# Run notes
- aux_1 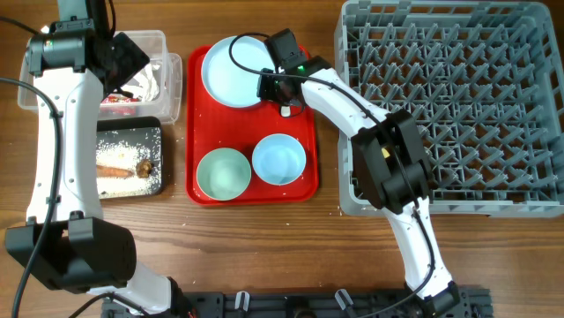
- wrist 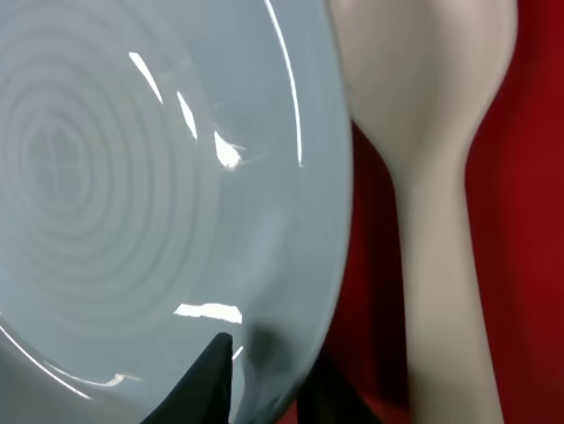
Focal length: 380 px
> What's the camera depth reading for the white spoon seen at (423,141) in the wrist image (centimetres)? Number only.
7.8
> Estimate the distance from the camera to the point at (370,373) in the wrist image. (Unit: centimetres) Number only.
9.3
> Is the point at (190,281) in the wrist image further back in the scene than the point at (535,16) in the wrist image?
Yes
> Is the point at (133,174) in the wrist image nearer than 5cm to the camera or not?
No
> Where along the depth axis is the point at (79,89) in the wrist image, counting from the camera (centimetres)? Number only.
10.9
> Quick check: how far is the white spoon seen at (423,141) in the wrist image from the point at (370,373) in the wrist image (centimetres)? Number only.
5.6
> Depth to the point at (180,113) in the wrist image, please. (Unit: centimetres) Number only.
9.6
